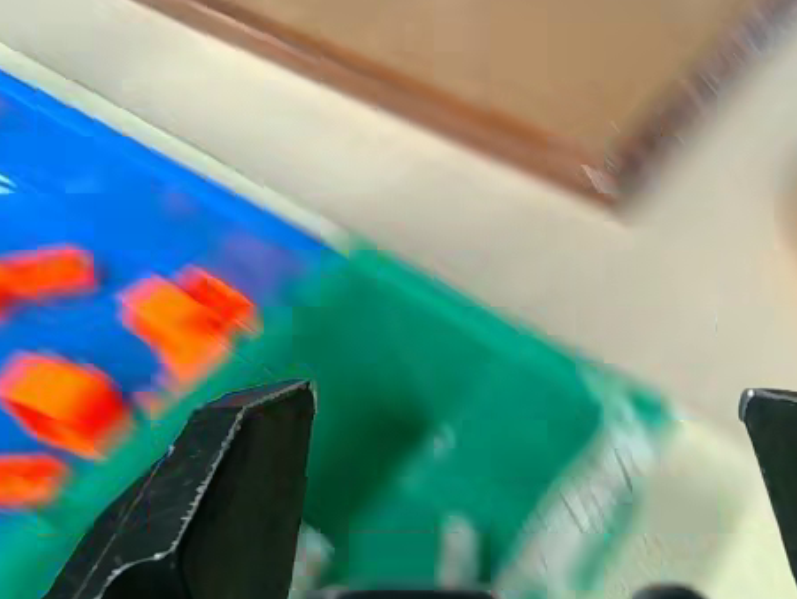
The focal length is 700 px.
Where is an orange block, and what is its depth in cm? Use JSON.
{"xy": [68, 404], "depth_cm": 23.7}
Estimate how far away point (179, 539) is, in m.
0.059
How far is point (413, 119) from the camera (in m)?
0.376
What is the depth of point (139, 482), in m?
0.066
